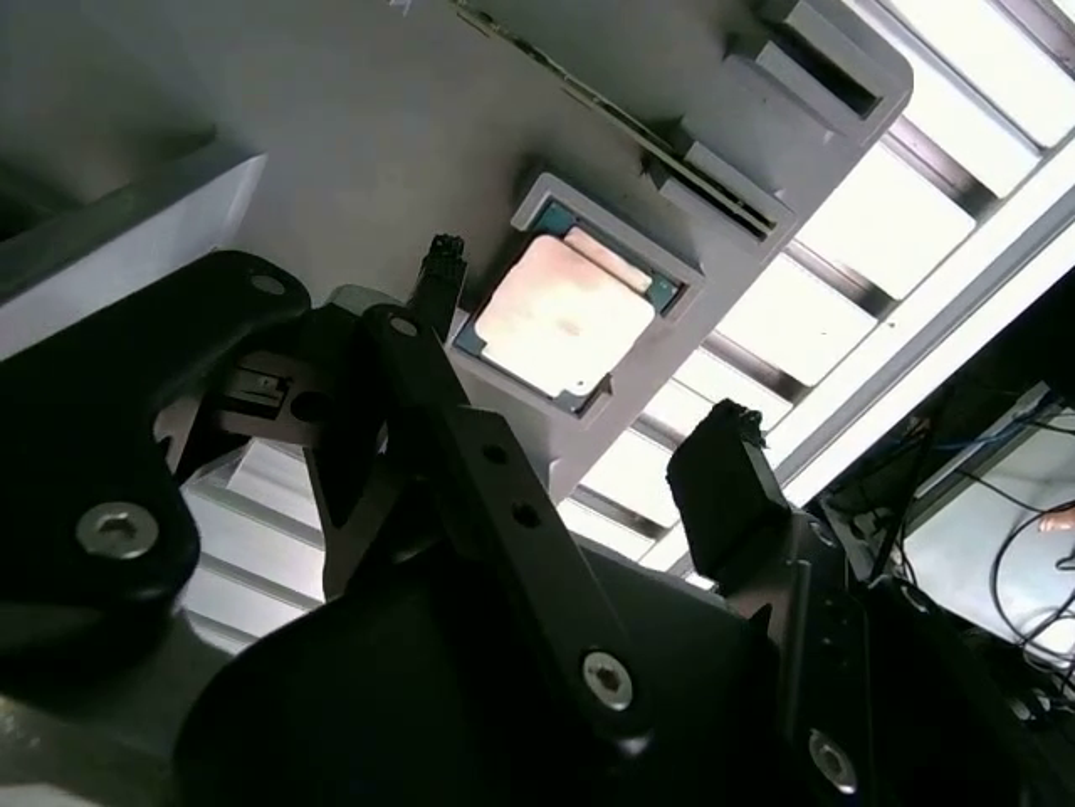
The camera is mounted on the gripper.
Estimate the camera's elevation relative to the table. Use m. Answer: The camera is at 0.195 m.
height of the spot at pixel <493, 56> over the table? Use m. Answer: It's 0.000 m up.
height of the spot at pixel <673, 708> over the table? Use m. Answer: Its height is 0.156 m.
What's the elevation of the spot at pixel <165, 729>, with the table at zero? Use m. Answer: Its height is 0.166 m.
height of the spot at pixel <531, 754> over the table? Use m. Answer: It's 0.163 m up.
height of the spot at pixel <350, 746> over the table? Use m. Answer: It's 0.166 m up.
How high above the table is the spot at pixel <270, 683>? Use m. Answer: Its height is 0.162 m.
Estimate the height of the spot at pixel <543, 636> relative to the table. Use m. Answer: Its height is 0.155 m.
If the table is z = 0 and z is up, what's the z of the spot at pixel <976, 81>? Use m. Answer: It's 0.000 m up.
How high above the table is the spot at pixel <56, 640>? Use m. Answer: It's 0.162 m up.
